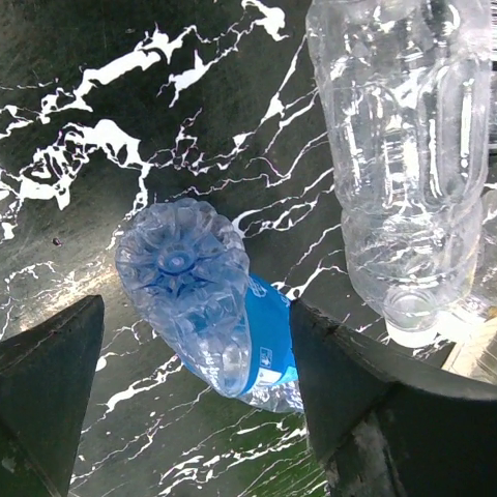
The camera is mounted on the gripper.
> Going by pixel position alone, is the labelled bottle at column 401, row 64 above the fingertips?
Yes
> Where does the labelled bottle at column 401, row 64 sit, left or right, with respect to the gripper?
Right
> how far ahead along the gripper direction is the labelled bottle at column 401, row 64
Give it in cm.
About 4.8 cm
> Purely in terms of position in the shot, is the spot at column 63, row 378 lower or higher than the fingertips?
Lower
